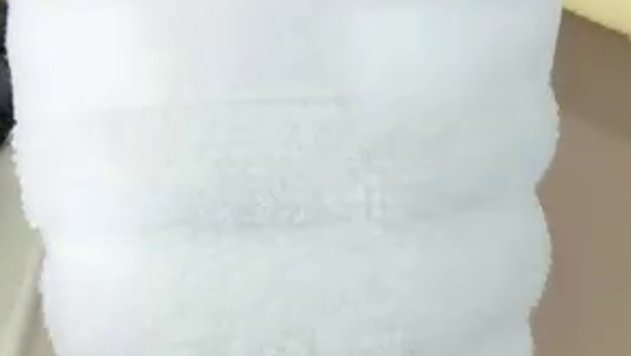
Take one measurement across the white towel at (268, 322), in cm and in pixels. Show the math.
Physical size ≈ 6.2 cm
Opposite edges: (46, 322), (530, 322)
Size in pixels = 530 - 46 = 484 px
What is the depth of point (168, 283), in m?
0.085
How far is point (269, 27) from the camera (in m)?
0.076
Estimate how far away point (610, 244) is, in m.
0.333
